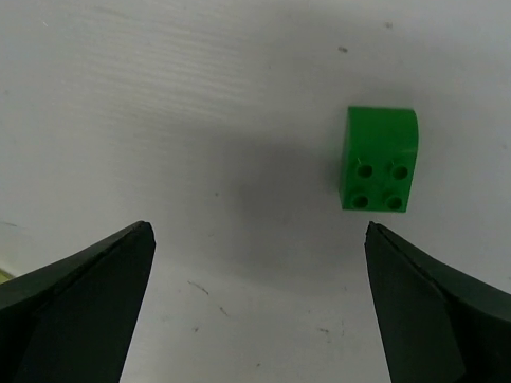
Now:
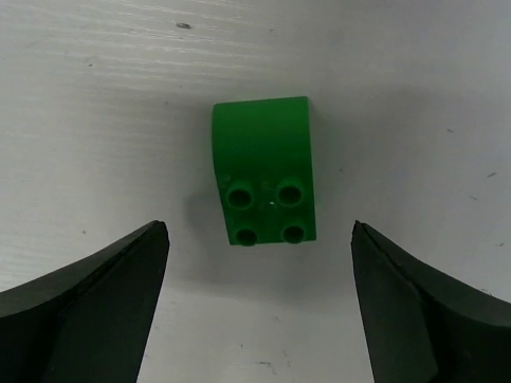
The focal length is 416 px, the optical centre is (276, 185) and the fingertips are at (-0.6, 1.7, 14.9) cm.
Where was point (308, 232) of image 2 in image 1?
[404, 203]
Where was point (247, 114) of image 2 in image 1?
[373, 117]
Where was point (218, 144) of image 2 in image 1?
[353, 135]
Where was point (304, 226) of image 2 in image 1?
[402, 198]
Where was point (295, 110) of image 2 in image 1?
[407, 118]
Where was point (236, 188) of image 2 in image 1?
[365, 164]
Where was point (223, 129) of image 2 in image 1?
[356, 126]
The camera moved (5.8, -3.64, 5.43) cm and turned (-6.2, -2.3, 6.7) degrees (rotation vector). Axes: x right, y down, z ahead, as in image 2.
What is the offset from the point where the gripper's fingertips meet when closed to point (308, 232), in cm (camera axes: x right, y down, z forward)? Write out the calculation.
Match in image 1: (404, 203)
Lens distortion: small
Without the rotation = (404, 203) rotated by (6.2, 2.3, -6.7) degrees = (422, 142)
Disparity in x = 422 − 308 = 114 px
Pixels from centre = 422 − 276 = 146 px
Depth = (focal length × move right − pixels from centre × move ahead) / disparity = (416 × 5.8 − 146 × 5.43) / 114 = (2412.8 − 792.78) / 114 = 1620.02 / 114 = 14.2 cm
Right of the camera = (x − centre x) × depth / focal length = (308 − 276) × 14.2 / 416 = 1.1 cm
Down from the camera = (y − centre y) × depth / focal length = (232 − 185) × 14.2 / 416 = 1.6 cm
Offset = (right, down, depth) − fingertips = (1.1, 1.6, 14.2) − (-0.6, 1.7, 14.9) = (1.7, -0.1, -0.7) cm
Between the fingers? yes
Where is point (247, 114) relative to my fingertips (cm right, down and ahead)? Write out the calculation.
Match in image 1: (373, 117)
Lens distortion: small
Without the rotation = (373, 117) rotated by (6.2, 2.3, -6.7) degrees = (382, 57)
Disparity in x = 382 − 247 = 135 px
Pixels from centre = 382 − 276 = 106 px
Depth = (focal length × move right − pixels from centre × move ahead) / disparity = (416 × 5.8 − 106 × 5.43) / 135 = (2412.8 − 575.58) / 135 = 1837.22 / 135 = 13.6 cm
Right of the camera = (x − centre x) × depth / focal length = (247 − 276) × 13.6 / 416 = -0.9 cm
Down from the camera = (y − centre y) × depth / focal length = (114 − 185) × 13.6 / 416 = -2.3 cm
Offset = (right, down, depth) − fingertips = (-0.9, -2.3, 13.6) − (-0.6, 1.7, 14.9) = (-0.3, -4.0, -1.3) cm
Between the fingers? no
